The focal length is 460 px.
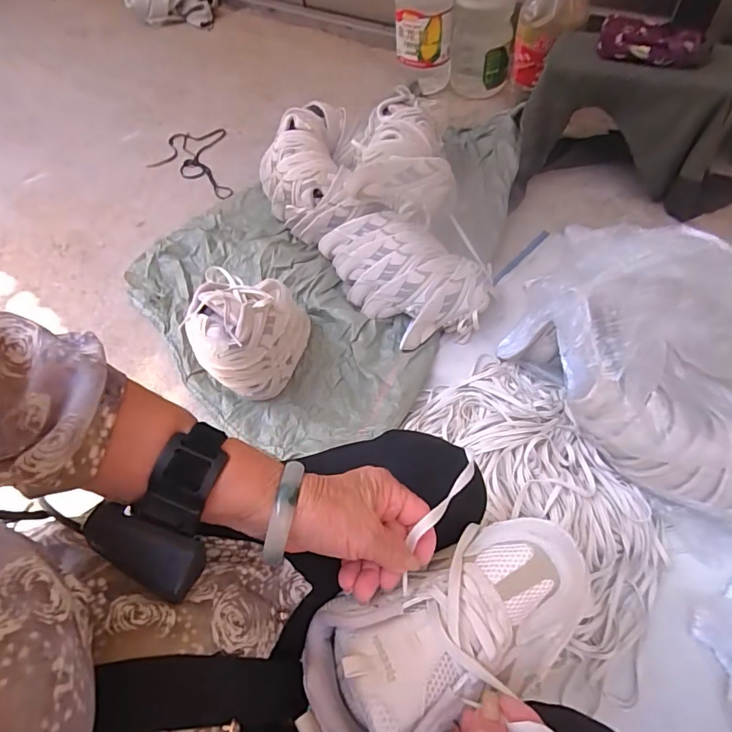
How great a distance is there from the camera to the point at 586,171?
110.9 centimetres

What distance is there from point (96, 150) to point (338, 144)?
0.929 metres

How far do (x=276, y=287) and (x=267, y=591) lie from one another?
23.91 inches

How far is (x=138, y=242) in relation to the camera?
3.905ft

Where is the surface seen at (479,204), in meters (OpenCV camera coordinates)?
(0.257, -0.364, 1.032)

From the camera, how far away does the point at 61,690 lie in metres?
0.169

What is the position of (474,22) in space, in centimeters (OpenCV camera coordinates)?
(28.3, -89.7, 119.6)

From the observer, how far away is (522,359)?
31.95 inches

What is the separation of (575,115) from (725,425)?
804mm

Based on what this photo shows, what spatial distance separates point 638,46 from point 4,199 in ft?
5.456

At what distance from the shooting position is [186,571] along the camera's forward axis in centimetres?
26.2

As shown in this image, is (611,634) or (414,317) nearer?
(611,634)

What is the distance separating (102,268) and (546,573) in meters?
1.226

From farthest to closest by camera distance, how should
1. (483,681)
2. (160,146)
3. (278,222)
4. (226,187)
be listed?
(160,146)
(226,187)
(278,222)
(483,681)

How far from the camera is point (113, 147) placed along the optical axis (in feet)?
4.856

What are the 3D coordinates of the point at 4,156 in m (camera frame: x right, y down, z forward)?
(-1.234, -0.717, 1.561)

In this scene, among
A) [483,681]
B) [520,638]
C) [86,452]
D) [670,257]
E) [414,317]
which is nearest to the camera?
[86,452]

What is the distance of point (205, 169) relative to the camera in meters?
1.295

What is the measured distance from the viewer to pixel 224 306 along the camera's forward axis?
713mm

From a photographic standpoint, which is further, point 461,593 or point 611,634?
point 611,634

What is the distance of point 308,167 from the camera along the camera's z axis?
0.967 metres

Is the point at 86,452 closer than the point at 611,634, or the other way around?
the point at 86,452

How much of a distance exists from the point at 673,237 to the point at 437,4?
1.131 meters
